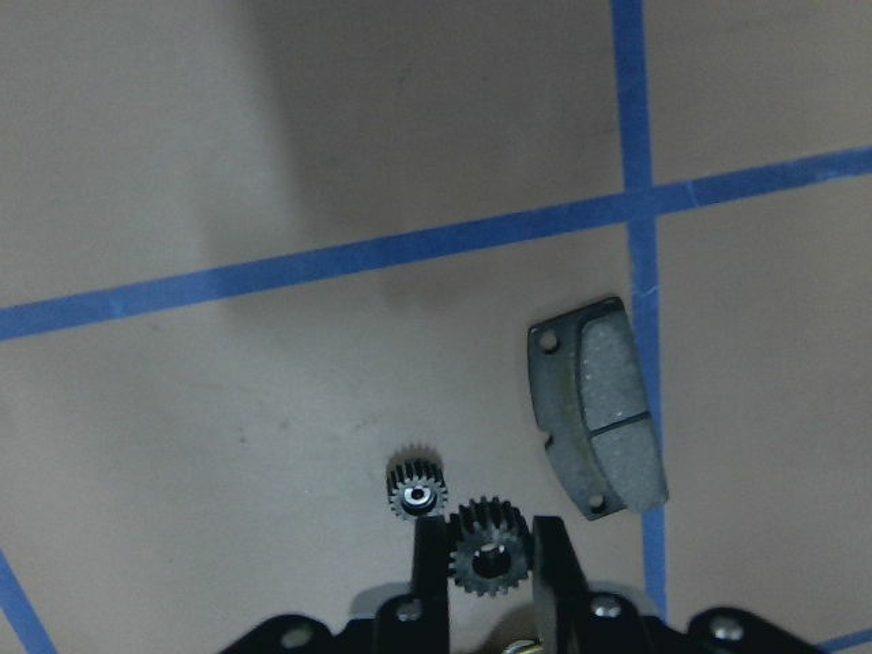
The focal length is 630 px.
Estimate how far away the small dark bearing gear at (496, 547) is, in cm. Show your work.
Physical span ≈ 1.7 cm
Opposite edges: (455, 547), (529, 547)
Span in the image = 529 - 455 = 74 px
Distance = focal length * physical span / span in the image = 630 * 1.7 / 74 = 14.5 cm
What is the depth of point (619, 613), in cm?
11.2
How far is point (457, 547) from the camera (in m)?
0.144
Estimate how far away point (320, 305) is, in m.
0.204
